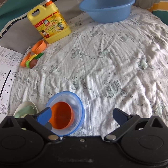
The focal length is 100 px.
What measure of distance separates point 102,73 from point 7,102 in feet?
1.803

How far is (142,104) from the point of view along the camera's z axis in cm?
18.0

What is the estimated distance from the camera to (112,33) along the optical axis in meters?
0.331

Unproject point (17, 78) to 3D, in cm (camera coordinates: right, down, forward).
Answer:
(-39.7, -3.2, 48.6)

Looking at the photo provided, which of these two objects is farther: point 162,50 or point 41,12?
point 41,12

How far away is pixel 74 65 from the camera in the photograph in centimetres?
32.6

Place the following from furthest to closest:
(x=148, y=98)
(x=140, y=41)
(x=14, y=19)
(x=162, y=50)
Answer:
(x=14, y=19)
(x=140, y=41)
(x=162, y=50)
(x=148, y=98)

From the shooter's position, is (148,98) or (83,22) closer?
(148,98)

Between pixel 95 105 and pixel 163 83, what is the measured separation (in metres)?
0.175

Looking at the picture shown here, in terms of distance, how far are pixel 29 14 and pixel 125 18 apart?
17.92 inches

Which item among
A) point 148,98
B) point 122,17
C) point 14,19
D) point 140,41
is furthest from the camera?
point 14,19

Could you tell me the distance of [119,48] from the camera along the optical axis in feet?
0.919

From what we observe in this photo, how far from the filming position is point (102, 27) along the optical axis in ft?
1.223

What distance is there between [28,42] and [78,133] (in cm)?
72.6

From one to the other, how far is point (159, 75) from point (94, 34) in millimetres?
297

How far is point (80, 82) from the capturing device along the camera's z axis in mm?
277

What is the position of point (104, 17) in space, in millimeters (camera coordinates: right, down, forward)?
(87, -281, 336)

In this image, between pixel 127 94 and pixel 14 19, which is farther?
pixel 14 19

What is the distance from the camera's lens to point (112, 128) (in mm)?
183

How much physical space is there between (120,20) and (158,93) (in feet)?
1.139

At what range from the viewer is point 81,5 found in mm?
373

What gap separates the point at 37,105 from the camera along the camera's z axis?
301 millimetres

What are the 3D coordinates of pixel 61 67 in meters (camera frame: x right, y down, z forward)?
(-0.081, -0.059, 0.348)
